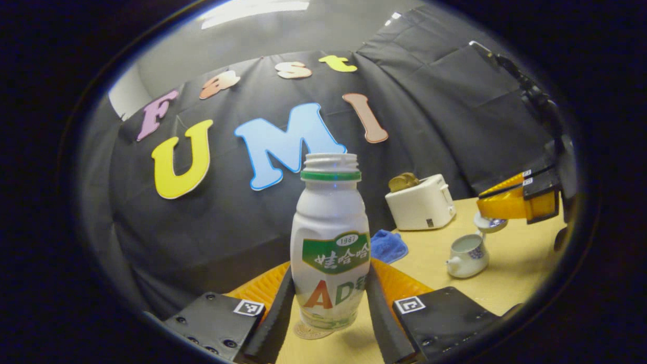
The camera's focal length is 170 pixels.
Need to know the nearer one: point [299, 80] or point [207, 249]. Point [207, 249].
Between point [390, 274] and point [432, 115], which is nearer the lens? Point [390, 274].
When you look at this photo, can you tell me which of the two, point [224, 225] or point [253, 140], is positioned farther away from the camera that took it? Point [253, 140].
depth from camera for point [370, 212] 54.6 cm.
If you measured straight from point [432, 115] to point [299, 80] with a ruler, what would you get? 65.7 cm.
